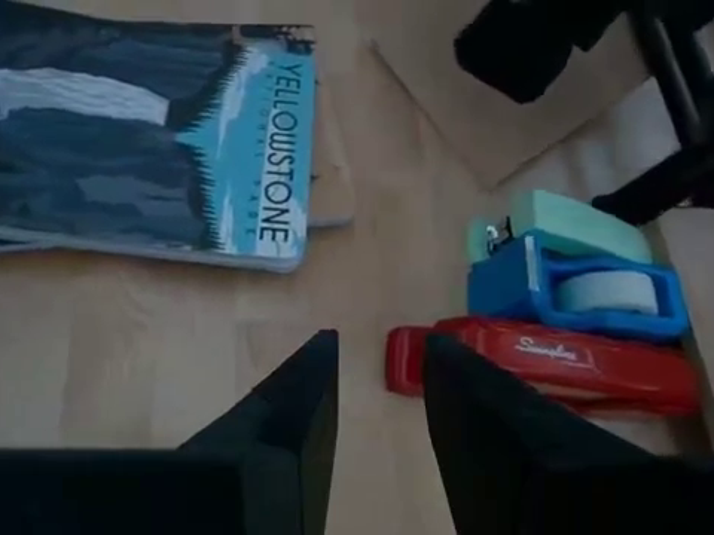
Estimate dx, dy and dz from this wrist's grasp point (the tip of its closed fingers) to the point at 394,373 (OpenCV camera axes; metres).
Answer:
(0.016, 0.042, 0.169)

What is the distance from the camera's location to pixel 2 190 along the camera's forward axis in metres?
0.237

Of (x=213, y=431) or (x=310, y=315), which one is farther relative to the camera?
(x=310, y=315)

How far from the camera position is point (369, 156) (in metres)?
0.339

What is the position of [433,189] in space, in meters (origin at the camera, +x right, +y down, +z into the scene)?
(0.053, -0.055, 0.343)

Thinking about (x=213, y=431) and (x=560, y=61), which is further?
(x=560, y=61)

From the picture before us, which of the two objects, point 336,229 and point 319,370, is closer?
point 319,370

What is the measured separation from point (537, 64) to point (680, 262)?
0.156 m

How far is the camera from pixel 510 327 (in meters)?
0.245

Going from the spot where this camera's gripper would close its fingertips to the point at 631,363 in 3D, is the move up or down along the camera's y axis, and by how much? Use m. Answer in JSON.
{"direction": "down", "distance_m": 0.034}

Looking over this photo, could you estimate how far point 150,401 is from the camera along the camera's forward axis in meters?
0.248

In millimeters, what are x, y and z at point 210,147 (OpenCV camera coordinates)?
(-84, -69, 274)

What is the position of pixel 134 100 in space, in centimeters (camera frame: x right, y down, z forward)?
(-12.9, -9.7, 27.3)

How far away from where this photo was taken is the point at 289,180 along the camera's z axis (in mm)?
276

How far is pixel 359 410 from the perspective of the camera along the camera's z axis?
0.275 m

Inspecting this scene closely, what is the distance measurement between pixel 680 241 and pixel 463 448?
0.312 metres

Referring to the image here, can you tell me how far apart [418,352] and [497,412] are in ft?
0.697

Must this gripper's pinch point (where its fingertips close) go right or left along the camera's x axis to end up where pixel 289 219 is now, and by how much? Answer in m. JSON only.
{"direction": "left", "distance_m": 0.043}

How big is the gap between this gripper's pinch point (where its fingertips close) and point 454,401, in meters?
0.028

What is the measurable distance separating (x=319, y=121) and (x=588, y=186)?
8.46 inches

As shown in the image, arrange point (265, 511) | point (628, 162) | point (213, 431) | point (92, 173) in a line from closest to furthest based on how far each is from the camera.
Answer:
point (265, 511), point (213, 431), point (92, 173), point (628, 162)

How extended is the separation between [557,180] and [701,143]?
101 mm

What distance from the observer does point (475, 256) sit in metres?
0.318

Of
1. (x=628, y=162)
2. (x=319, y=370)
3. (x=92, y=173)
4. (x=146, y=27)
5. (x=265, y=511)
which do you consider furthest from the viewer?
(x=628, y=162)

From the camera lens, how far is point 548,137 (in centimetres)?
38.7

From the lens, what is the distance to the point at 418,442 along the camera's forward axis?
278 millimetres

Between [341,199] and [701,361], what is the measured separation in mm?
239
